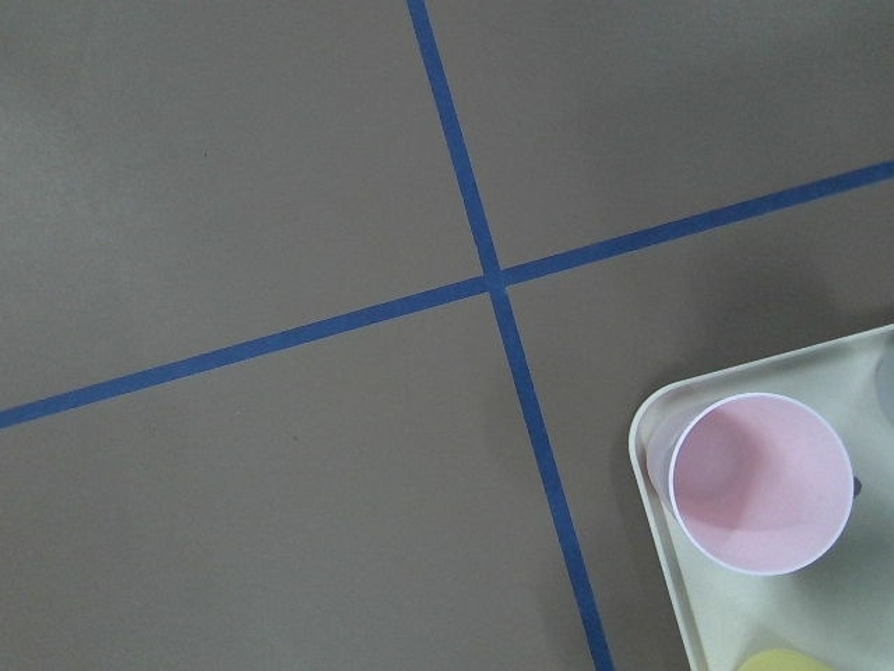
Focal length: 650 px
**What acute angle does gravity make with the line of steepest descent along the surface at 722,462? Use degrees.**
89

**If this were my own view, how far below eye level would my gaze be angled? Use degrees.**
86

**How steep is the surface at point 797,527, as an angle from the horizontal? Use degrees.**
83

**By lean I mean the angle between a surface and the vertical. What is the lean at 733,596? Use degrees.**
89

